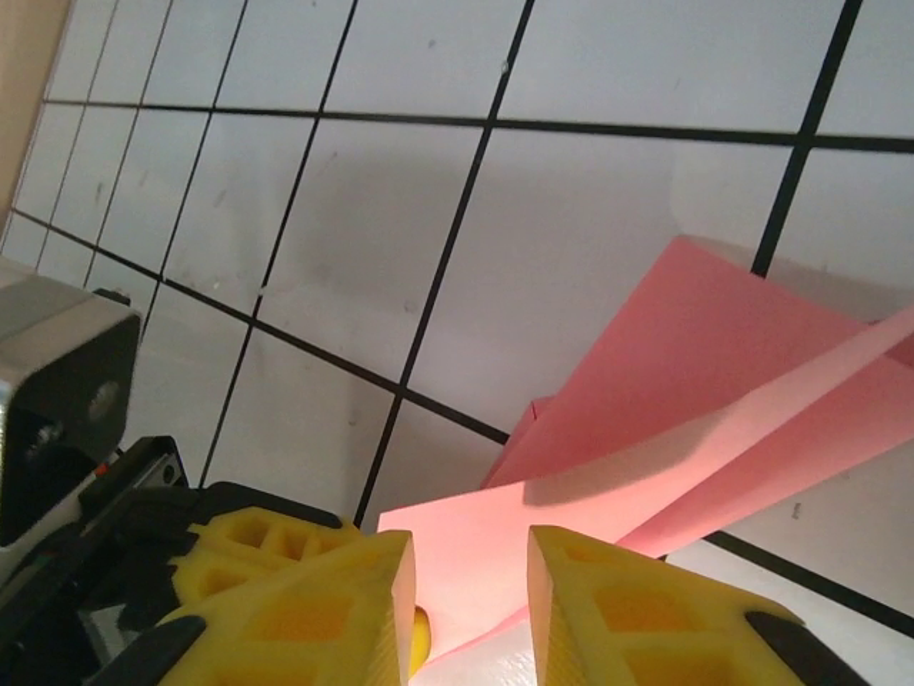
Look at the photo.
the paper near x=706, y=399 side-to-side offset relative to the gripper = 6 cm right
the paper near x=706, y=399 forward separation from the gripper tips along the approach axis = 5 cm
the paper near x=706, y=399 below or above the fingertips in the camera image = above
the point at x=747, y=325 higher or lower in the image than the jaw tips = higher
